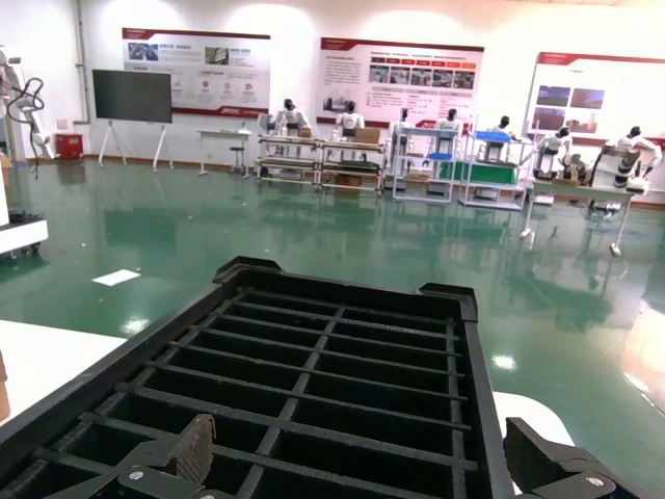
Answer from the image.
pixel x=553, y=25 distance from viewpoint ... 215.7 in
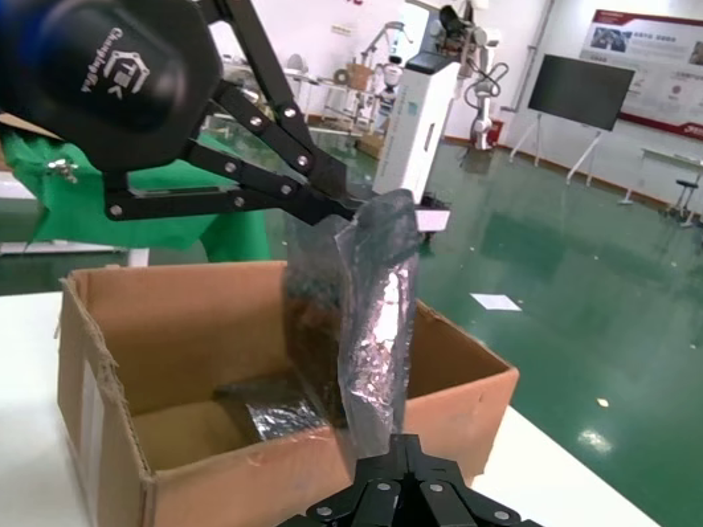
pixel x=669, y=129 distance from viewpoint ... 229.4 in
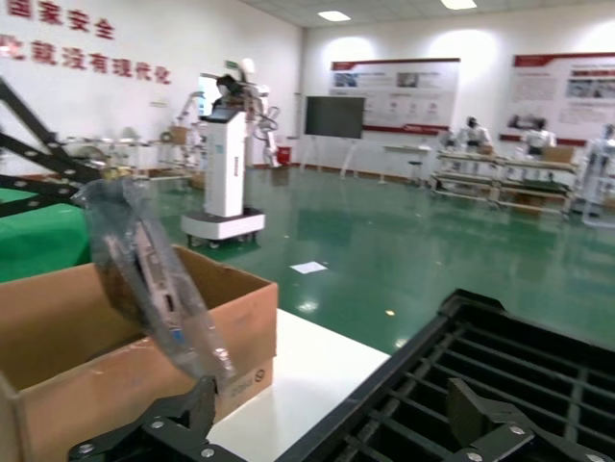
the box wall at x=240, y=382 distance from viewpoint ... 19.7 in
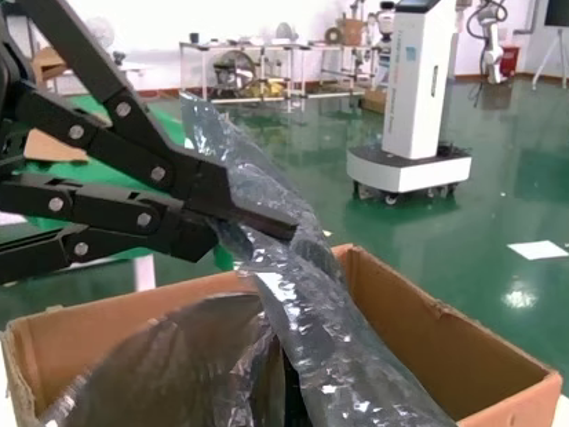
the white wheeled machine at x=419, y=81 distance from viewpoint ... 116.3 in
